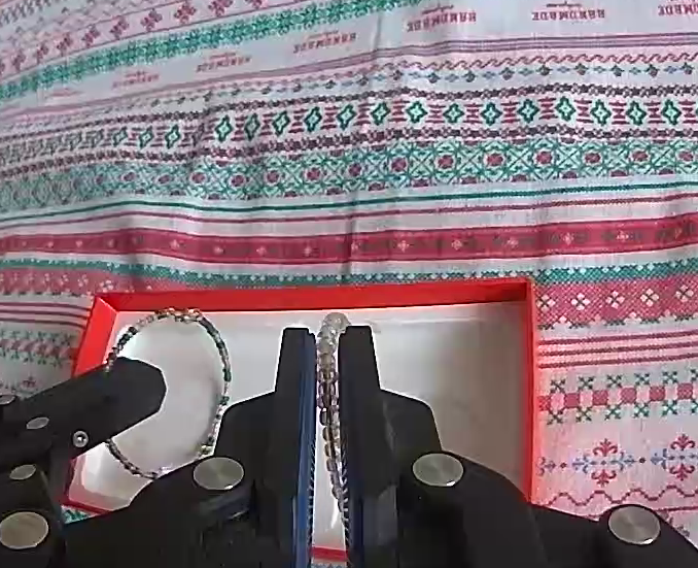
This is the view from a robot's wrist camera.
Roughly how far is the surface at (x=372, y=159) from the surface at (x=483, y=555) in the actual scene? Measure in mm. 249mm
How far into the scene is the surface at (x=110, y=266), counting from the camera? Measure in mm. 331mm
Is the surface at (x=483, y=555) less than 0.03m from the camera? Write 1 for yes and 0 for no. 0
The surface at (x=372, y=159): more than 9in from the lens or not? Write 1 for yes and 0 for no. 1
